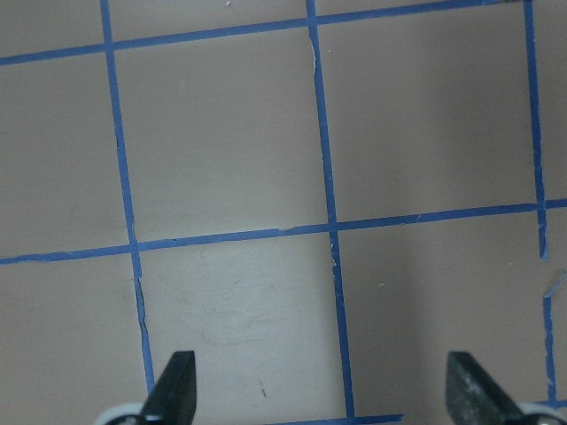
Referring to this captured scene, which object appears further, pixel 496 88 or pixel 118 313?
pixel 118 313

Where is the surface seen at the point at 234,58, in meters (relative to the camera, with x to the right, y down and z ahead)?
(-0.062, -0.178, 0.477)

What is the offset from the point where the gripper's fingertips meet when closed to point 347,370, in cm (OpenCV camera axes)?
(6.1, 13.5, 33.7)

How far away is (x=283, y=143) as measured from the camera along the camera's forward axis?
482mm

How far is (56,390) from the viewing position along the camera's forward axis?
513 millimetres

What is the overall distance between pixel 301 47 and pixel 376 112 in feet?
0.374

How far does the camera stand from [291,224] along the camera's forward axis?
1.602 ft

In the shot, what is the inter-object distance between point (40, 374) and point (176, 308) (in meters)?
0.196

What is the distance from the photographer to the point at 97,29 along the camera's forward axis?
1.576ft

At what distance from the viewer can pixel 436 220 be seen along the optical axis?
48.1 centimetres

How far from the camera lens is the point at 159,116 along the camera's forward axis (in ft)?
1.592

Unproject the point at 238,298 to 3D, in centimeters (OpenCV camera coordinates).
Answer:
(-5.9, 10.6, 49.7)

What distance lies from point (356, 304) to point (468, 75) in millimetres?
295

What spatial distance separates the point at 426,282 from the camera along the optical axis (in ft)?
1.598

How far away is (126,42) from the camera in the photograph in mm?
480

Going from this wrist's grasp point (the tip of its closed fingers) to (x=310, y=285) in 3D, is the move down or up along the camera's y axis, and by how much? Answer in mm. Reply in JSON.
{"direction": "down", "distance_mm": 30}

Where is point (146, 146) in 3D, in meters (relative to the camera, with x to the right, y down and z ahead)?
(-0.168, -0.078, 0.488)

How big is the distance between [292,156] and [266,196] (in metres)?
0.057

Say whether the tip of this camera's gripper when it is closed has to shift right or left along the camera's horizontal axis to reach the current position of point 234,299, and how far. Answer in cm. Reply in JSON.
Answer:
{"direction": "left", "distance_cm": 7.6}

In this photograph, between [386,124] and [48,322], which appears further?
[48,322]

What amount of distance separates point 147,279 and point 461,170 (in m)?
0.395

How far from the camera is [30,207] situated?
49.8 cm

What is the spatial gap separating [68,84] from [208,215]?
0.747 ft

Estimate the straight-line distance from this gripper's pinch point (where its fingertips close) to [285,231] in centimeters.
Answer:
33.1
